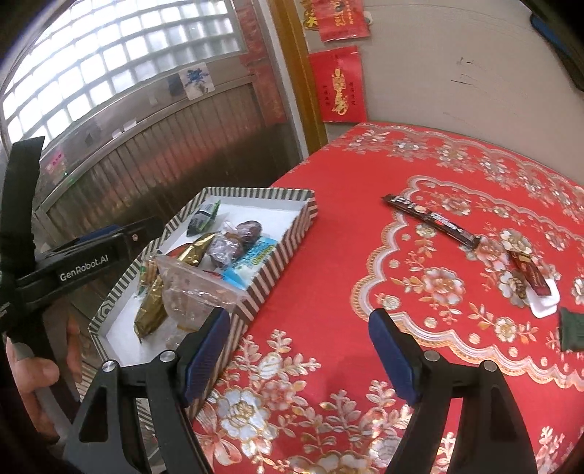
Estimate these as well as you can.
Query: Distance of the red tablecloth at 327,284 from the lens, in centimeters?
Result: 23.1 cm.
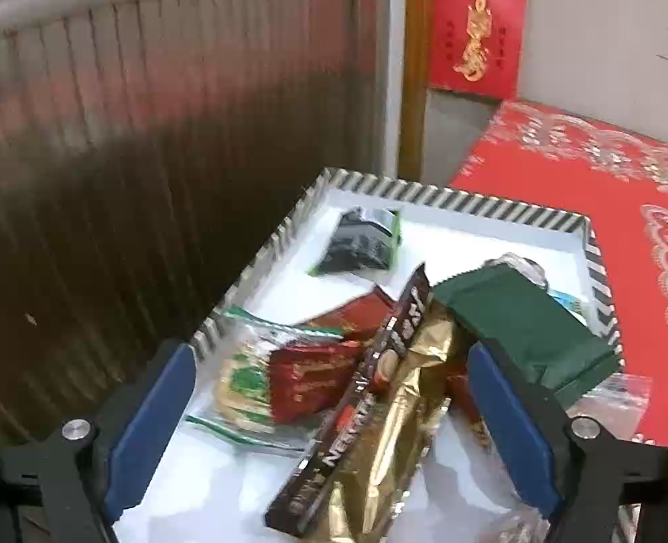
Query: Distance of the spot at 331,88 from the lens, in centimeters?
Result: 55.7 cm.
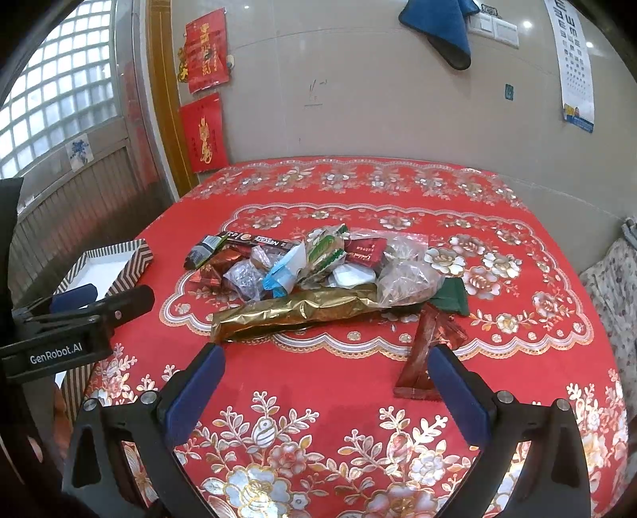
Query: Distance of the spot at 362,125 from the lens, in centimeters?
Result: 58.3 cm.
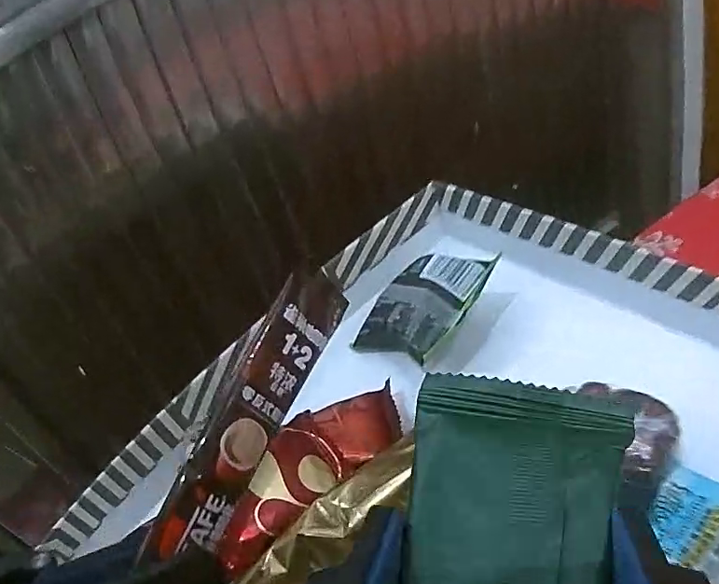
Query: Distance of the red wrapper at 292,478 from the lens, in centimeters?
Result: 19.1 cm.
